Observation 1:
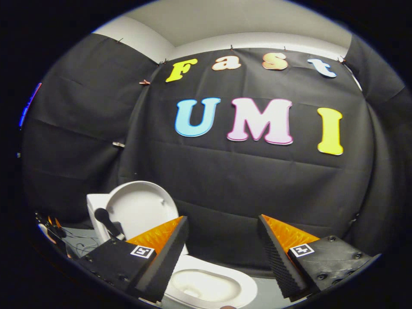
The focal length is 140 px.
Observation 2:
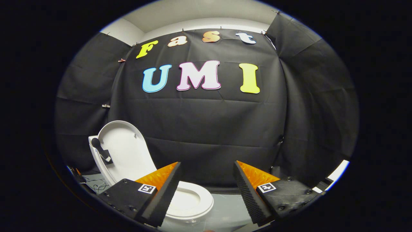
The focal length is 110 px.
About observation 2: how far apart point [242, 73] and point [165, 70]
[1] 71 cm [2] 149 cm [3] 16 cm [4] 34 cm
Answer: [1]
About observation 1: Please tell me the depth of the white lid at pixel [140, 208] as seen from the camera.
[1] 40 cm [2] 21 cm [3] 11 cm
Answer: [1]
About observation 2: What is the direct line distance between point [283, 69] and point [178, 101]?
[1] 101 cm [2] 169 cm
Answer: [1]
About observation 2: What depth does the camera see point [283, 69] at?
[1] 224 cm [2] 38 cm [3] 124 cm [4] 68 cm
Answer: [4]
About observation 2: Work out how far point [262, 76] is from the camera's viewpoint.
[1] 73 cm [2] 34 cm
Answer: [1]
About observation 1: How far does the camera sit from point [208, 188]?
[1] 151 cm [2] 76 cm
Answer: [2]
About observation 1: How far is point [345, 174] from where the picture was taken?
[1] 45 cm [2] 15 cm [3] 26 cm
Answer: [1]
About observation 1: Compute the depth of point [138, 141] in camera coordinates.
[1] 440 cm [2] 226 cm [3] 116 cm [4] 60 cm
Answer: [3]
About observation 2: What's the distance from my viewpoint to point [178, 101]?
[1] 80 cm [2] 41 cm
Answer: [1]
